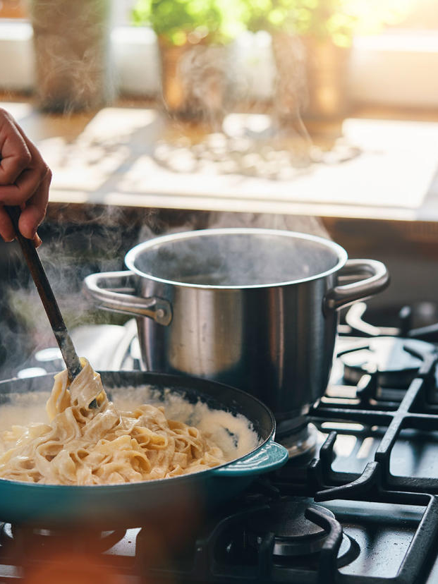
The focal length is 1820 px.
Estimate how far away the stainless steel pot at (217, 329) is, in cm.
164.0
